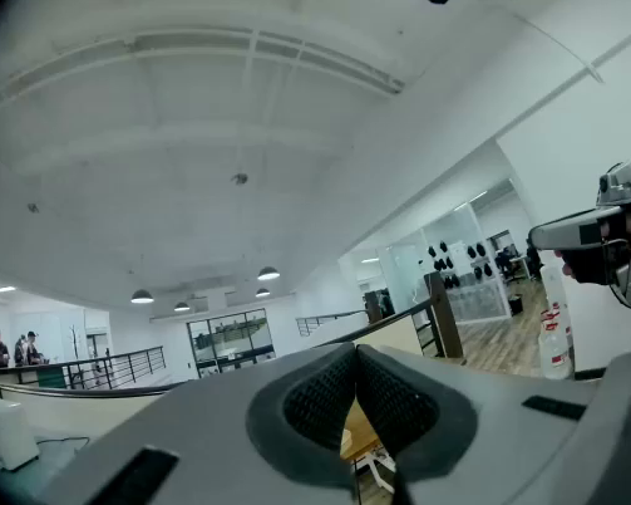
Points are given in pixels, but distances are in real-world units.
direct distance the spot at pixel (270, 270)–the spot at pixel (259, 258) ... 1.20m
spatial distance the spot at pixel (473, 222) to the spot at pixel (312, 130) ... 3.25m
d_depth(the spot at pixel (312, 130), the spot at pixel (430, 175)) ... 0.82m
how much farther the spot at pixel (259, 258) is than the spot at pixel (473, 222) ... 2.80m
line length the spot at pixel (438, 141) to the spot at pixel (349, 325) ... 2.81m
